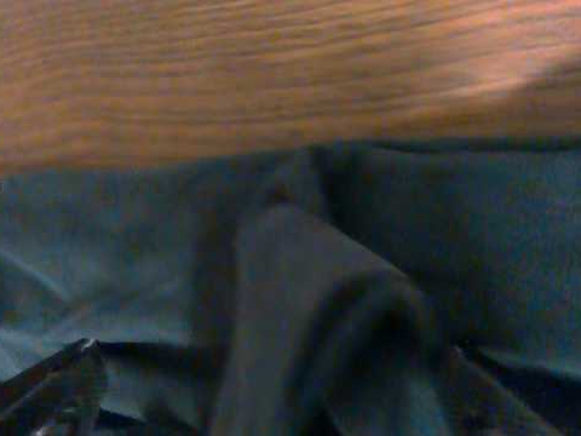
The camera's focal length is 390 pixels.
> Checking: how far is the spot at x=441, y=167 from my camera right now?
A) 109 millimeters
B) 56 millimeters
A)
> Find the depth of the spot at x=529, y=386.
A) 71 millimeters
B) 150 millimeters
A)
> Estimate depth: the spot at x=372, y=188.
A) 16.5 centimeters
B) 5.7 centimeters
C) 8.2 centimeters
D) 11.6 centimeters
D)
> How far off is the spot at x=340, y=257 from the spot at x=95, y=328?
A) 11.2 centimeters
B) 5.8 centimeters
A)
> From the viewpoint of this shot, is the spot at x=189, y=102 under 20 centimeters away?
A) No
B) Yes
B)
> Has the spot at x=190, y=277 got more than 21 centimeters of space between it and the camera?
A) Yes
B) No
B)
